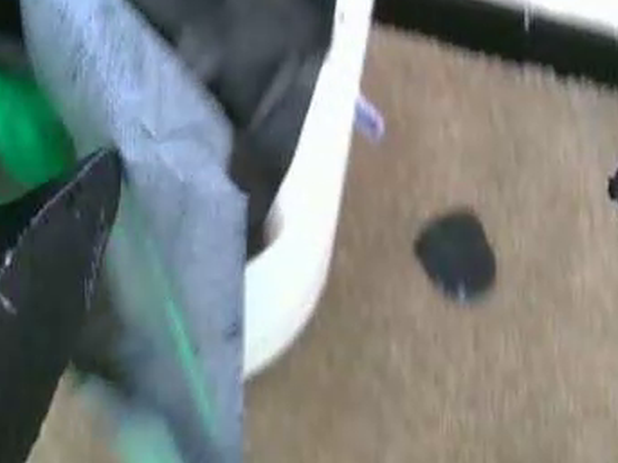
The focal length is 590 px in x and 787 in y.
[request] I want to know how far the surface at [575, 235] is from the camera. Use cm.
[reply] roughly 50.8 centimetres
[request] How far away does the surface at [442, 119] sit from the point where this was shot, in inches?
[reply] roughly 21.9 inches
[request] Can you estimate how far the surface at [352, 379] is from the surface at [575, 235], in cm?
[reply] roughly 22.2 centimetres
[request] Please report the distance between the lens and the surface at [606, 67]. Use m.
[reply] roughly 0.557 metres
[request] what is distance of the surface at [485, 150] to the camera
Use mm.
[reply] roughly 542 millimetres
